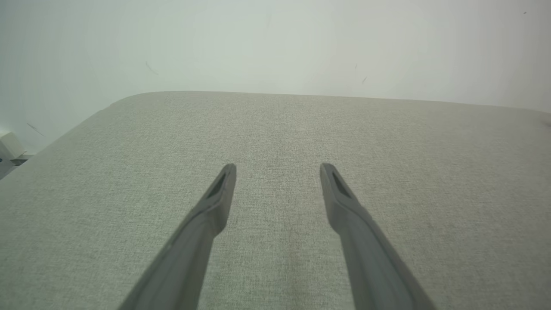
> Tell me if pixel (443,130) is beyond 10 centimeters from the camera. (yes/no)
yes
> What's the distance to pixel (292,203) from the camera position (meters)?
0.207
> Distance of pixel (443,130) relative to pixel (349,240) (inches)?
13.8
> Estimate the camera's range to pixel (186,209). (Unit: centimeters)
19.9
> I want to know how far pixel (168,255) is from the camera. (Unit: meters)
0.064
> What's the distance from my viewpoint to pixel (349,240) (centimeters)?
7.3
